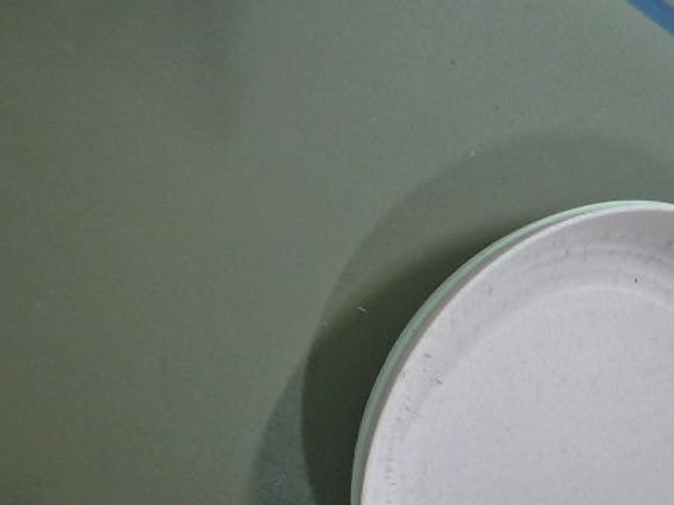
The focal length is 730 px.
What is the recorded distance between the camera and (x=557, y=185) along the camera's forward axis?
315 mm

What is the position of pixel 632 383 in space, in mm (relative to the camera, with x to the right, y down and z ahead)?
(129, 57, 330)

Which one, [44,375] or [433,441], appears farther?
[433,441]

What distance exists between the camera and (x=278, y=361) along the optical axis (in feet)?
0.959

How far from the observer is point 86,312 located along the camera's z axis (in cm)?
26.7

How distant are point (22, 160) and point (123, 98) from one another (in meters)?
0.042

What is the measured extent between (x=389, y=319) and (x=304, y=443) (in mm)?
62

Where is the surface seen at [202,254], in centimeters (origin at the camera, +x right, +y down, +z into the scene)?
(-5.1, 0.1, 27.6)

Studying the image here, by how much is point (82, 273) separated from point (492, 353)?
166 mm

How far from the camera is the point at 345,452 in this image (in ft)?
1.011

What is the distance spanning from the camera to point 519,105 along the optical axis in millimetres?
303

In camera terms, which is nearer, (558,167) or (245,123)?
(245,123)

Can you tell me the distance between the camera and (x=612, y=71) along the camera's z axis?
313 mm

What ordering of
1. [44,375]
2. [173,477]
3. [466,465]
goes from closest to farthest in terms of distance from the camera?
[44,375] → [173,477] → [466,465]

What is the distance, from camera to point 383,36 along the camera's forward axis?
28.1 cm

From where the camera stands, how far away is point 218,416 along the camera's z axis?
29.0 cm

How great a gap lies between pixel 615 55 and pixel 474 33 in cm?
6.6

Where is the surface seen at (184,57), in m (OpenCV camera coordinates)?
(-0.056, -0.071, 0.260)

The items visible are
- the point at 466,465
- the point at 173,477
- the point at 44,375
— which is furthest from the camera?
the point at 466,465

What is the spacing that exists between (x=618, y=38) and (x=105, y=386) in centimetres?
25.3

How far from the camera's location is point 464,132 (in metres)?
0.298

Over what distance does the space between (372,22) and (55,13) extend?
11.6 centimetres

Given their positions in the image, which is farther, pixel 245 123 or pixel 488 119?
pixel 488 119
